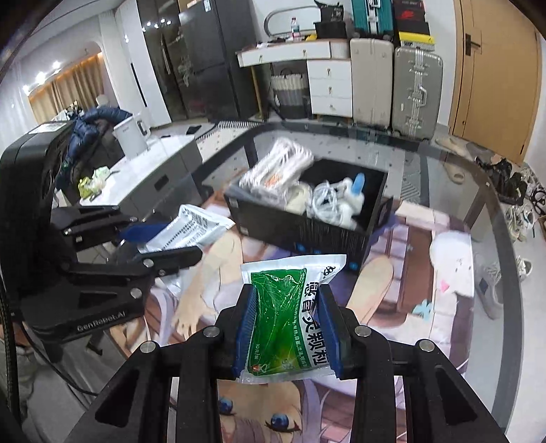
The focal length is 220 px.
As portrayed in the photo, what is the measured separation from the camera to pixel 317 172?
30.6 cm

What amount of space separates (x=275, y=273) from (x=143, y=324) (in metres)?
0.225

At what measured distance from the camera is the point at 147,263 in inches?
4.92

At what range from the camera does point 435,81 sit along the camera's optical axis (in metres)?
0.874

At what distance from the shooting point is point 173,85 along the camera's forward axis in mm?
2101

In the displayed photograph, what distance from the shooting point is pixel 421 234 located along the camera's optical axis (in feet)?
0.828

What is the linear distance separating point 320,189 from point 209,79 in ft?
7.141

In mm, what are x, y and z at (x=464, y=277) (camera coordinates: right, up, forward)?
(244, -67, 190)

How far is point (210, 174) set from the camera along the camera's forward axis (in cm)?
50.7

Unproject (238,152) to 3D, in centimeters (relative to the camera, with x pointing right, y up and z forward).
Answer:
(-9.5, 19.2, 57.5)

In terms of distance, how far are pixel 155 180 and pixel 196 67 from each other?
173.3cm

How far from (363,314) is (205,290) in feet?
0.613

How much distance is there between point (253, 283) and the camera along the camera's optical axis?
0.129 meters

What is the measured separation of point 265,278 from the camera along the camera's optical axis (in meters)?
0.129

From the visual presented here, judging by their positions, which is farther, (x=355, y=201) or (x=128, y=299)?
(x=355, y=201)

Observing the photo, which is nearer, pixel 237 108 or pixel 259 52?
pixel 259 52

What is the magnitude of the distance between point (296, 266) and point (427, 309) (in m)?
0.178

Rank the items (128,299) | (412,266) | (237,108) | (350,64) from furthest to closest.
(237,108)
(350,64)
(412,266)
(128,299)

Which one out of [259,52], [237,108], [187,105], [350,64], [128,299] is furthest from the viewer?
[187,105]

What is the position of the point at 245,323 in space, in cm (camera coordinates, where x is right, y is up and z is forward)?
(-1.3, -4.4, 8.8)

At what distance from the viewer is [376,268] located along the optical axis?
23.3cm

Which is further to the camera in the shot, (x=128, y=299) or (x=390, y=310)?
(x=390, y=310)

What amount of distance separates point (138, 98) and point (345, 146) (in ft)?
10.843
